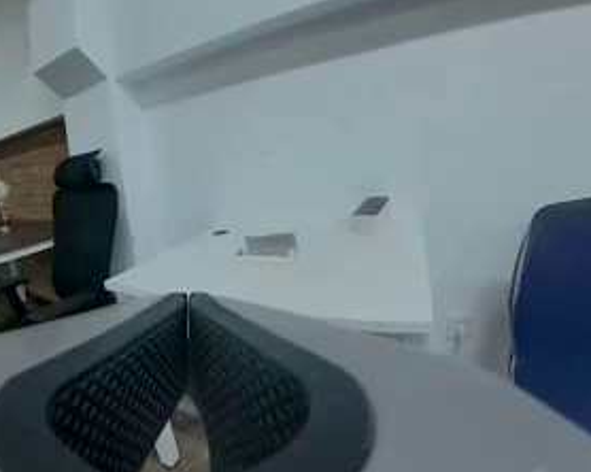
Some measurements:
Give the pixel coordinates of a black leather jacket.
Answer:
I can't tell, because I don't see any black leather jacket.
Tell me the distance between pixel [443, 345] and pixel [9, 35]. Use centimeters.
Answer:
~295.6 cm
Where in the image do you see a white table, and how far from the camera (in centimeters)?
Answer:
[330, 271], 80.7 cm
